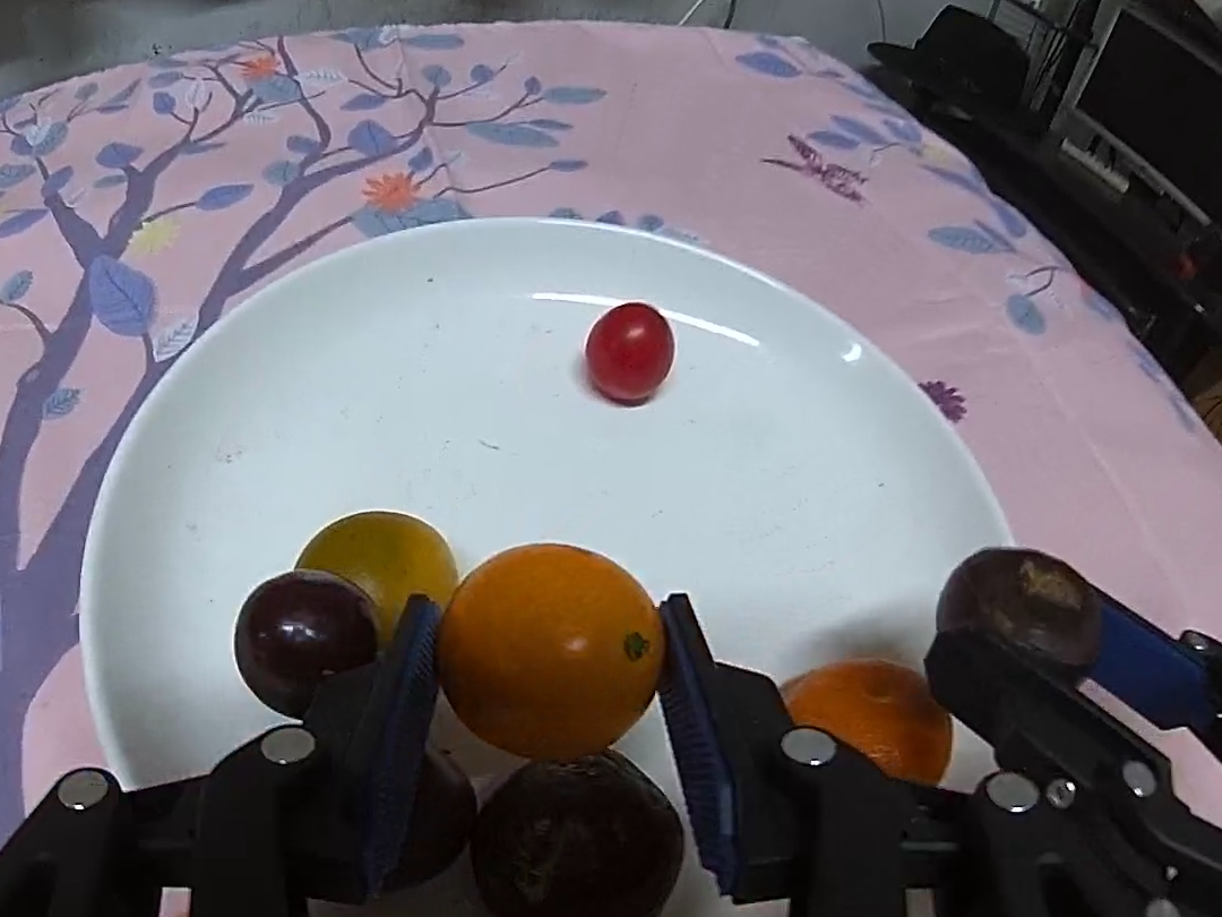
In a horizontally mirrored copy of this shot, the red cherry tomato at (630, 353) sits on which side of the yellow fruit at (381, 560), right or left?

left

Suppose a fan blew on the yellow fruit at (381, 560) from the side that faces away from the centre of the picture. Which way would it get pushed, right or left?

right

Which side of the frame, left or right, would you cut away to lose the orange fruit at (545, 645) while keeping the dark plum at (302, 640)?

right

With columns numbered from the right edge, is the column shift that would bring the dark plum at (302, 640) to the centre negative or positive?

negative

